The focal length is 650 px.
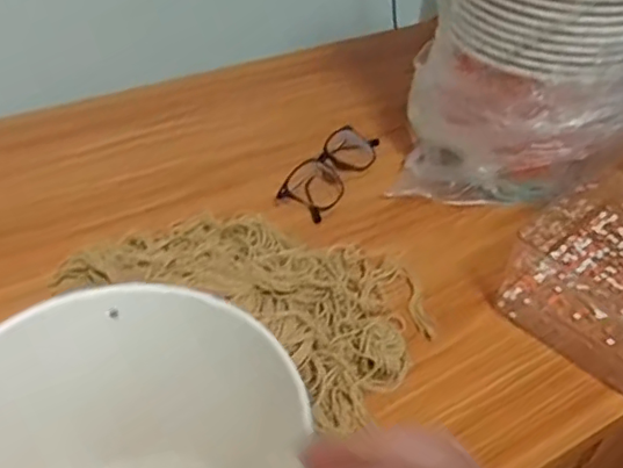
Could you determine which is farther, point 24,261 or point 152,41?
point 152,41

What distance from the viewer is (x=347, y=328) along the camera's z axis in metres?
0.46

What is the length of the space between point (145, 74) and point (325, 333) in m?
0.90

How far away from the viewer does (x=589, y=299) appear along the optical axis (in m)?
0.52

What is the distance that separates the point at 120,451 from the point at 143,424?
16 millimetres

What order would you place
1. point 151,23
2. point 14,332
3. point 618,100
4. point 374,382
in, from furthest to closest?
point 151,23
point 618,100
point 374,382
point 14,332

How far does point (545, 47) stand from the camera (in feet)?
1.64

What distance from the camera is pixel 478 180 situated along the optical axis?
60.1 centimetres

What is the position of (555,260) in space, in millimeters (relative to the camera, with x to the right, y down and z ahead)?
(203, 22, 549)

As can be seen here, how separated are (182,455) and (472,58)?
1.277ft

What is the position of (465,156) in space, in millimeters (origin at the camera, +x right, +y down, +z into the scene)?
(137, -69, 586)

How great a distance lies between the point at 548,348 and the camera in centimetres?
47.7

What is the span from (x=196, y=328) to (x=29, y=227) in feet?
1.15

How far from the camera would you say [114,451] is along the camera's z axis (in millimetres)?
313

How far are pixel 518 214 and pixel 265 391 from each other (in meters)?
0.35

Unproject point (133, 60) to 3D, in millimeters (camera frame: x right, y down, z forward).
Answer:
(-327, -319, 1202)

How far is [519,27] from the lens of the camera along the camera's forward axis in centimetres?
50.2

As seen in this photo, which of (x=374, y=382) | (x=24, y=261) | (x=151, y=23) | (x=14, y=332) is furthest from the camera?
(x=151, y=23)

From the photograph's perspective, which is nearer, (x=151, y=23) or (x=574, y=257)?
(x=574, y=257)

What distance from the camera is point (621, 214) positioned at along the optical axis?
0.59 metres

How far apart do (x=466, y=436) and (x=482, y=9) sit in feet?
1.05

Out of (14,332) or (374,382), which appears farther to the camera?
(374,382)

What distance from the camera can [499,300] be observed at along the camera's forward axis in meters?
0.51
